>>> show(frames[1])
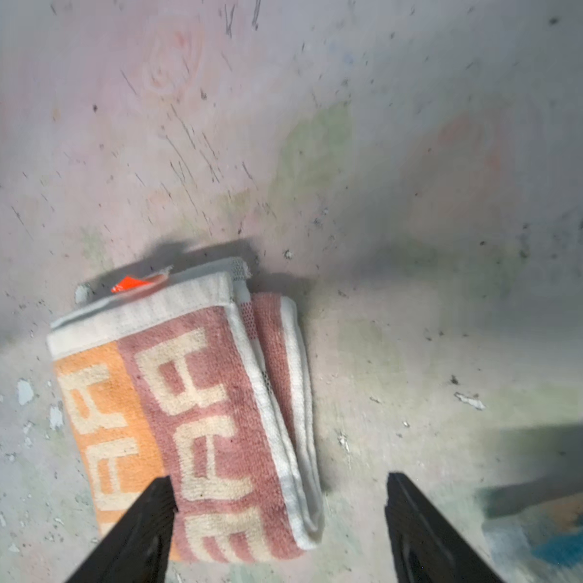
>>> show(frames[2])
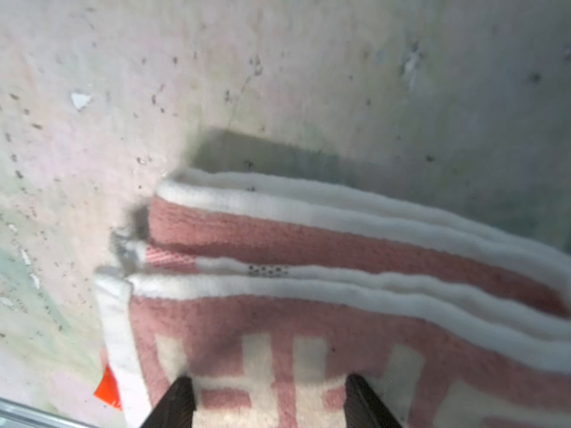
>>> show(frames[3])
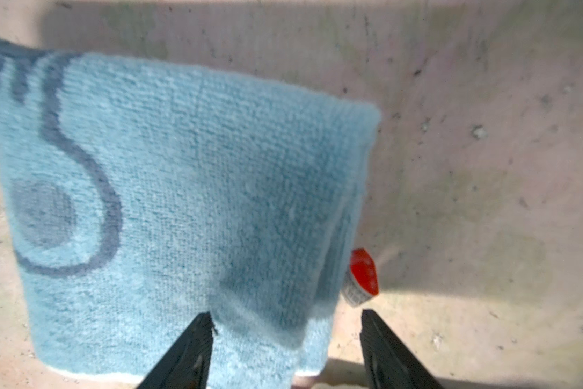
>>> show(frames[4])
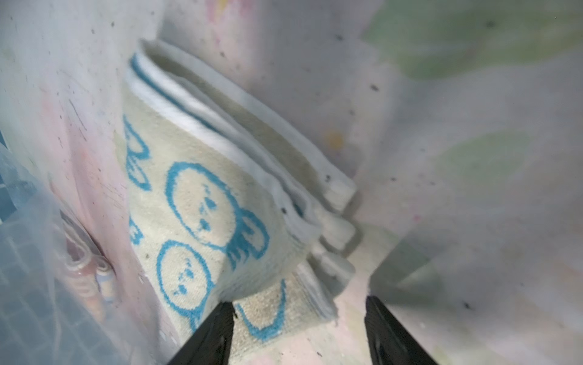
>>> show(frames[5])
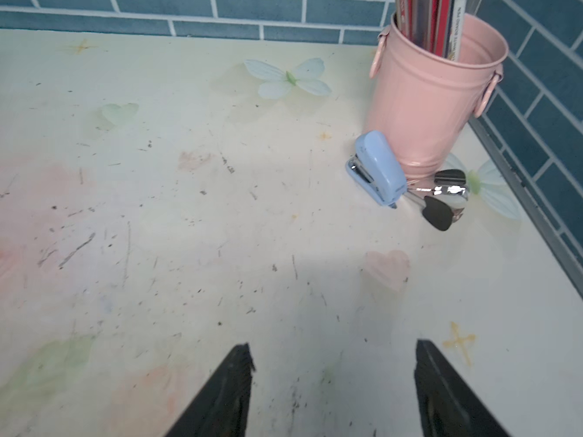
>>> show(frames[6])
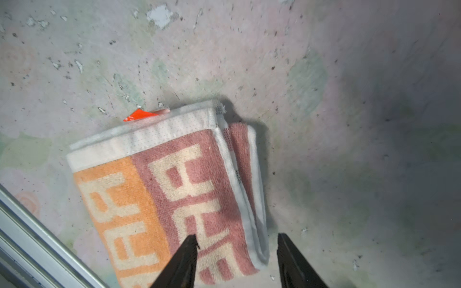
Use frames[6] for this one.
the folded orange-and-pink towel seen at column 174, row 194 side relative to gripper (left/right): left
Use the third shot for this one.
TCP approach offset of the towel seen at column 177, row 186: 12 mm
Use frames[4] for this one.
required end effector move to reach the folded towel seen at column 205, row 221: 47 mm left, 27 mm up and 25 mm forward
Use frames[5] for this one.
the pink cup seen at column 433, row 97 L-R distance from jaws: 84 mm right
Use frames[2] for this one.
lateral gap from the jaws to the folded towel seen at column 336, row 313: 19 mm right
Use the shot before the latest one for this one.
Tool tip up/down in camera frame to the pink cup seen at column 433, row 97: up
